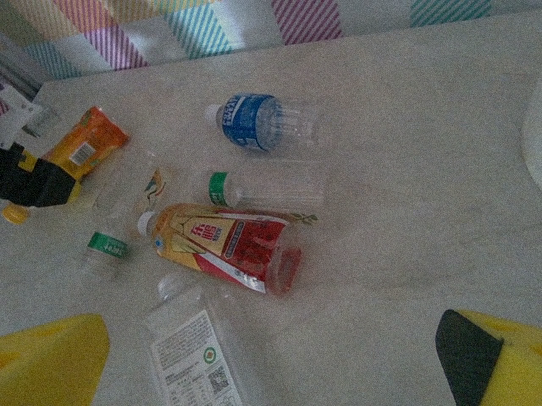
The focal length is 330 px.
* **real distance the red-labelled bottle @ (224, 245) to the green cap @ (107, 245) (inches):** 6
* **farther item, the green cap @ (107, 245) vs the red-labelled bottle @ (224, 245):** green cap
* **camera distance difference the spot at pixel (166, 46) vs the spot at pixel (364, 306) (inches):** 10
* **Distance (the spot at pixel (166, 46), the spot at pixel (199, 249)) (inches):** 16
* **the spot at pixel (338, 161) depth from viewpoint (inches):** 14
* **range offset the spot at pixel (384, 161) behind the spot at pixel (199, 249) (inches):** 2
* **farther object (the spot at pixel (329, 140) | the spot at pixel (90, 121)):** spot at pixel (90, 121)
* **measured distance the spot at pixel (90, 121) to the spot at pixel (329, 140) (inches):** 13
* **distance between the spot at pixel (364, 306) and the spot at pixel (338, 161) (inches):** 6
